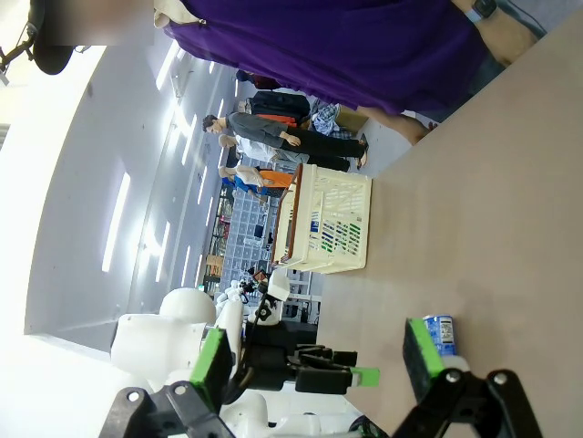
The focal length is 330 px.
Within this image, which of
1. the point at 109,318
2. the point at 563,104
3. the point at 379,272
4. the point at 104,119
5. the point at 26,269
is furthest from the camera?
the point at 109,318

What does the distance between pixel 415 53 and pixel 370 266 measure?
0.508m

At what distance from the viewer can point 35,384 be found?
4.619ft

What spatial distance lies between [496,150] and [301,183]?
0.509m

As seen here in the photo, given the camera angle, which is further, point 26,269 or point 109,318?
point 109,318

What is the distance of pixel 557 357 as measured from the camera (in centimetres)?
24.3

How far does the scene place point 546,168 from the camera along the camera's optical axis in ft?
1.000

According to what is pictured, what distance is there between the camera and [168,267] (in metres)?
5.333

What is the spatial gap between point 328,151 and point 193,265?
333.8 centimetres

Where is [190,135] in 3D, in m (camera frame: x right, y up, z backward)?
(-1.769, 1.566, -5.372)

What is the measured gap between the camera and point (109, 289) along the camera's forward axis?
3424 millimetres

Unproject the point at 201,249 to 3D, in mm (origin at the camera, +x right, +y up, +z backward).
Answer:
(-1557, -409, -5466)

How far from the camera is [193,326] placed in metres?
0.391

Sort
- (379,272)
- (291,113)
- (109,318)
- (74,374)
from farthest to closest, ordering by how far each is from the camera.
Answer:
(291,113)
(109,318)
(74,374)
(379,272)

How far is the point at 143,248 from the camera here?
4.324 m

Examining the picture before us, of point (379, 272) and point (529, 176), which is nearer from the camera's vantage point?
point (529, 176)

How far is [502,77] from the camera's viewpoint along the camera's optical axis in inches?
15.06

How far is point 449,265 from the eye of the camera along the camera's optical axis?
484 millimetres

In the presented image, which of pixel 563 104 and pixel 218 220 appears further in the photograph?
pixel 218 220

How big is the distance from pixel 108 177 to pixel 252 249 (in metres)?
2.811

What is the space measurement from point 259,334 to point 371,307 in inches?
17.20

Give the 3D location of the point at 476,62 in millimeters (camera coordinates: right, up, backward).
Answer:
(354, 313, -505)

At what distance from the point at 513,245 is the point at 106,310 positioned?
400.8 cm
